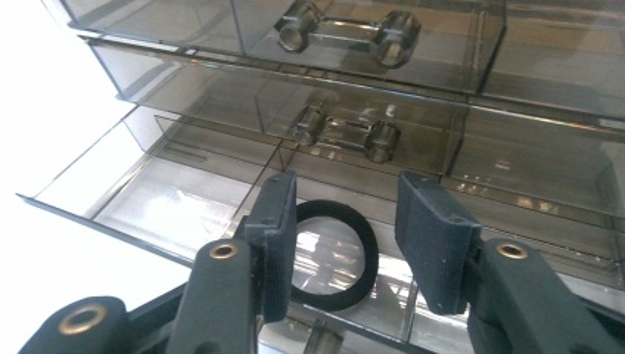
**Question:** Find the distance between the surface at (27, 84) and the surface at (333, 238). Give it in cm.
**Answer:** 25.7 cm or so.

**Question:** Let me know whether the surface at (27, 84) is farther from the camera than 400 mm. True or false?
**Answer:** false

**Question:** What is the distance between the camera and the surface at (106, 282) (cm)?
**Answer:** The camera is 13.2 cm from the surface at (106, 282).

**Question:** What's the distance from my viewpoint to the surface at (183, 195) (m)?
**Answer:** Its depth is about 0.156 m.

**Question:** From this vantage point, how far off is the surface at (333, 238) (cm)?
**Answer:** About 13.7 cm from the camera.

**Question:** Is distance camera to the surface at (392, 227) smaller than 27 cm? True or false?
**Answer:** true

